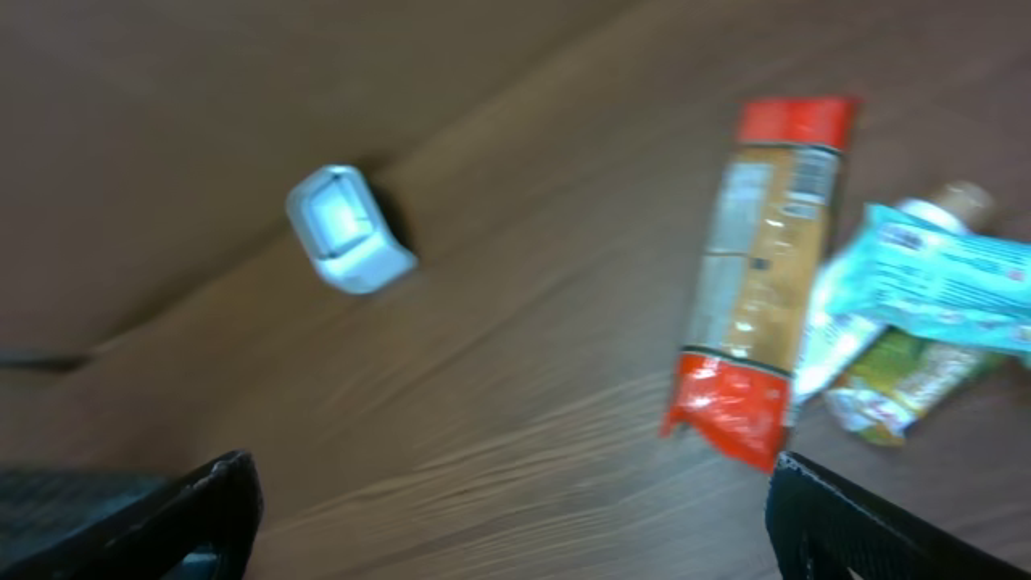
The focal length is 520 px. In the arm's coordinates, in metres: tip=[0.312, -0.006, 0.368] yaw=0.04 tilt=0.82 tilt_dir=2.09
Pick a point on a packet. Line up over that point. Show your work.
Packet: at (770, 218)
Spot straight below the gripper: (713, 447)
Offset right in the image ≈ 0.058 m
Offset up in the image ≈ 0.170 m
Image right, in the arm's axes = (cos(yaw), sin(yaw)) = (cos(0.04), sin(0.04)) = (0.999, 0.040)
Image up, in the arm's axes = (-sin(yaw), cos(yaw)) = (-0.040, 0.999)
Move = offset right × image right + offset up × image up = 0.058 × (0.999, 0.040) + 0.170 × (-0.040, 0.999) = (0.051, 0.172) m
Goal = tip + move = (0.312, -0.006) + (0.051, 0.172) = (0.363, 0.166) m
Length of the move = √(0.051² + 0.172²) = 0.179 m
Lined up before moving (within 0.02 m)? 0.179 ≥ 0.02, so no
